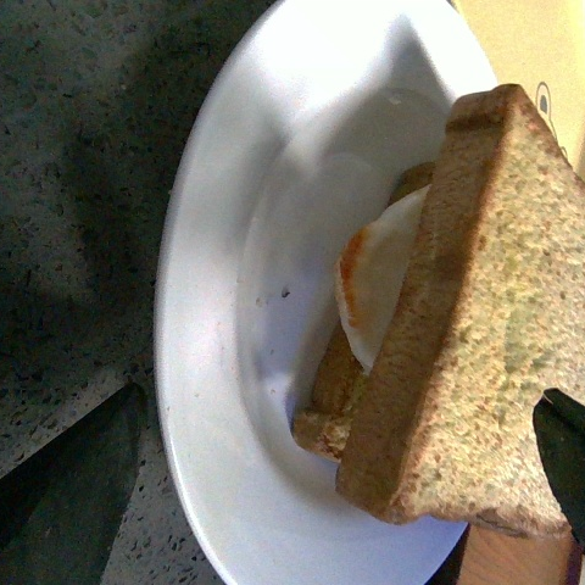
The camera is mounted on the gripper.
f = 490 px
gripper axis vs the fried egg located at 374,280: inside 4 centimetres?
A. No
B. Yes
B.
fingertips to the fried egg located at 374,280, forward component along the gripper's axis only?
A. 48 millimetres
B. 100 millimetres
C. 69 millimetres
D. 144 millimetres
A.
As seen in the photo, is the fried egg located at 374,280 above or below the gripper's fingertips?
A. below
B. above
B.
